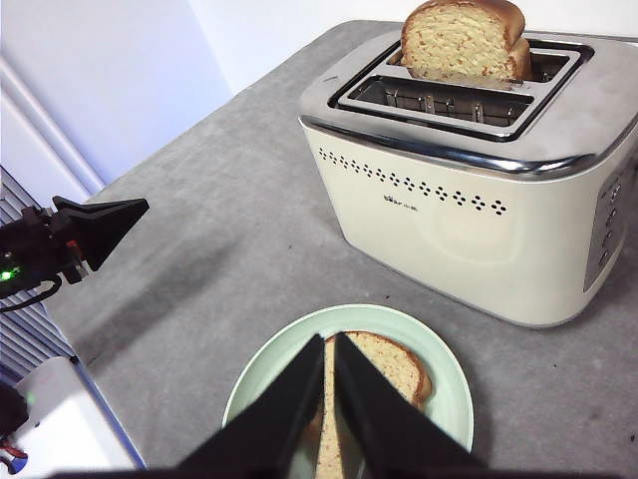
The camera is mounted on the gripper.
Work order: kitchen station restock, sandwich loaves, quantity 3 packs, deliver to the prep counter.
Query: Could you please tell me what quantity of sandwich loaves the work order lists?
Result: The work order lists a quantity of 3 packs of sandwich loaves.
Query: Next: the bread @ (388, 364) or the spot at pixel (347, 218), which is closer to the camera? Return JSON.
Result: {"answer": "bread @ (388, 364)"}
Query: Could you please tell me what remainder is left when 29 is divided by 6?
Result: A remainder of 5
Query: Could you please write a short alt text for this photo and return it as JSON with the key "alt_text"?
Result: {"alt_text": "A cream toaster with bread in it on a grey surface, beside a pale green plate of bread, with black robot grippers in view."}
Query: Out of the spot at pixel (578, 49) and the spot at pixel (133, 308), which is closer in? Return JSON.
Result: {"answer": "spot at pixel (578, 49)"}
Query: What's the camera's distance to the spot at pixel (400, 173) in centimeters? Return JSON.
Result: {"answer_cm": 32.1}
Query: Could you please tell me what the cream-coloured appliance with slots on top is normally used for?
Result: It is normally used for toasting slices of bread.
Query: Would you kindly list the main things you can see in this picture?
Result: I can see a toaster, slices of bread, a round plate, a grey tabletop and black robot grippers.
